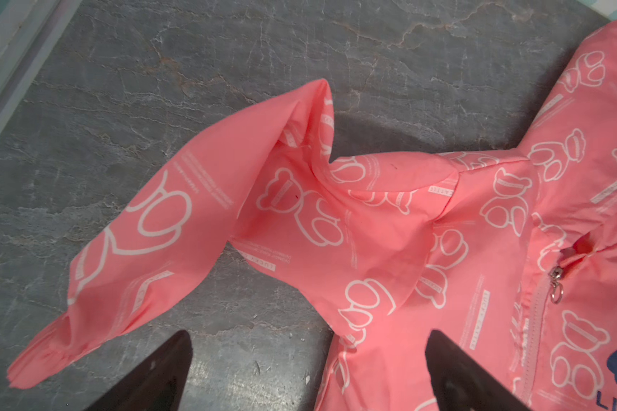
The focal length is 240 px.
Along the gripper's pointing direction, how far is the fingertip plane from the fabric located at [414, 242]? (Unit: m) Round it. Format: JSON
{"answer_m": 0.10}
Which side of the fingers is the fabric located at [414, 242] on, and how far over? (Unit: m) Round it. Format: JSON Positive means right.
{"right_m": 0.09}
